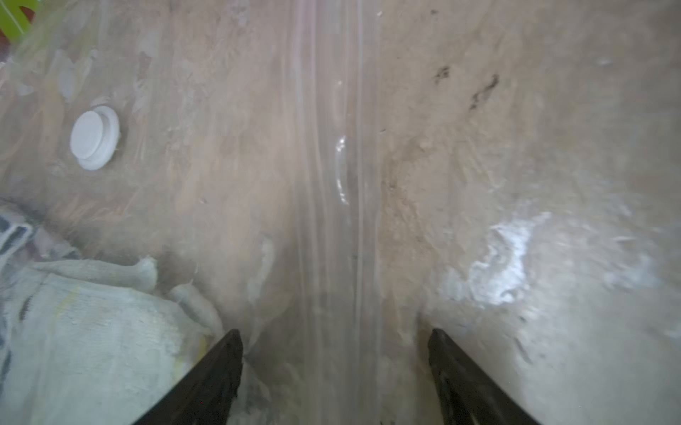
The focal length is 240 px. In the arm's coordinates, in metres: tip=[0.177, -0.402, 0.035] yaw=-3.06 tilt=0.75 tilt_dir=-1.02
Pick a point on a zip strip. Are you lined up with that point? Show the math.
Zip strip: pixel (332, 176)
Going straight down, the gripper lands at: (357, 327)
Offset right in the picture ≈ -0.012 m
Offset up in the picture ≈ 0.072 m
Picture right, in the arm's axes = (cos(yaw), sin(yaw)) = (cos(-3.06), sin(-3.06)) = (-0.997, -0.082)
Picture up, in the arm's axes = (-sin(yaw), cos(yaw)) = (0.082, -0.997)
Move = offset right × picture right + offset up × picture up = -0.012 × (-0.997, -0.082) + 0.072 × (0.082, -0.997) = (0.018, -0.071) m
New position = tip + move = (0.177, -0.402) + (0.018, -0.071) = (0.195, -0.473) m
Distance to move = √(0.018² + (-0.071)²) = 0.073 m
Lined up (within 0.02 m)? 0.073 ≥ 0.02, so no
